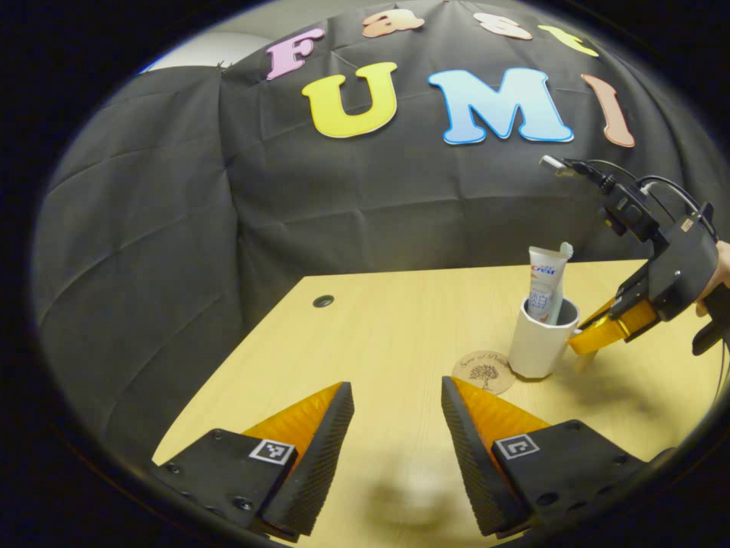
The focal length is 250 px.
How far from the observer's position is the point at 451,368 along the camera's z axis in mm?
341

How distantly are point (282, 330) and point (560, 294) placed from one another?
0.559m

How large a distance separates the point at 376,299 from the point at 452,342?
25.0 cm

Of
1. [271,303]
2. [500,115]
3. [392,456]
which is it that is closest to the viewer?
[392,456]

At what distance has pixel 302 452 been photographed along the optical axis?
0.233 feet

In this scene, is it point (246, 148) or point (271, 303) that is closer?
point (246, 148)

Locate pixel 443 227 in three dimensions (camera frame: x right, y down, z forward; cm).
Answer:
(23.3, -15.8, 68.8)

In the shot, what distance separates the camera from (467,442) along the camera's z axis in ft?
0.234

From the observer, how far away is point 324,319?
0.561m

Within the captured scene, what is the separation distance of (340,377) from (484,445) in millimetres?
347

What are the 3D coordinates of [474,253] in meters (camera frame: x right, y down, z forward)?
(0.328, -0.071, 0.681)

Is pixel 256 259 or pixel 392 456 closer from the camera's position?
pixel 392 456

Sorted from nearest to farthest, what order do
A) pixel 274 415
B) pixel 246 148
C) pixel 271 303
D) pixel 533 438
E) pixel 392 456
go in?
1. pixel 533 438
2. pixel 274 415
3. pixel 392 456
4. pixel 246 148
5. pixel 271 303

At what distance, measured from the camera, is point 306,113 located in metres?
0.677

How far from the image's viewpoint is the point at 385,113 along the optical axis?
1.961 feet

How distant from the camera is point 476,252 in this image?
67.6 cm

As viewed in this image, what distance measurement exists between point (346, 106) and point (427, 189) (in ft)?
1.425

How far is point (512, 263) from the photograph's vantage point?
25.38 inches

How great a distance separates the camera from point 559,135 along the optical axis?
426 mm

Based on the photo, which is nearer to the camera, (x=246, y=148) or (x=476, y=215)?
(x=476, y=215)

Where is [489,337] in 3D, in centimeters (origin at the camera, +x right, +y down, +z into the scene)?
(22.2, 13.1, 38.3)

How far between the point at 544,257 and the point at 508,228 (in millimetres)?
468

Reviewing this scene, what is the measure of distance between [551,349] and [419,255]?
550 millimetres
